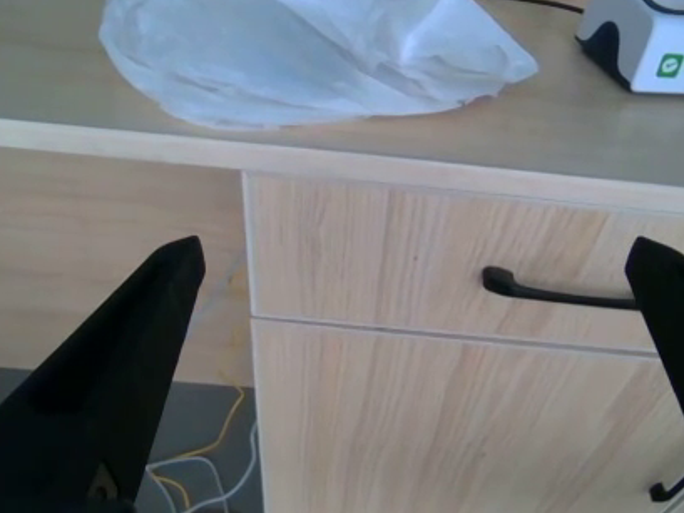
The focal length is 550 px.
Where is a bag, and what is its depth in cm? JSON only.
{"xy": [305, 40], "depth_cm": 28.4}
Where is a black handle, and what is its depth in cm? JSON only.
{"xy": [561, 298], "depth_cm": 35.9}
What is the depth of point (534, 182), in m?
0.311
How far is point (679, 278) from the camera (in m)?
0.109
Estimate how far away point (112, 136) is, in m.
0.296
